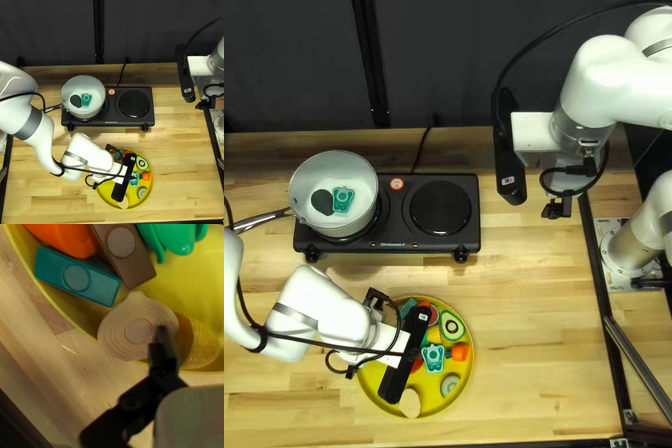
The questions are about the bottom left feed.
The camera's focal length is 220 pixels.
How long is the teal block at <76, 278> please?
2 inches
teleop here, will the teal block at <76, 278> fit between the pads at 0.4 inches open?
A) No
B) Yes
A
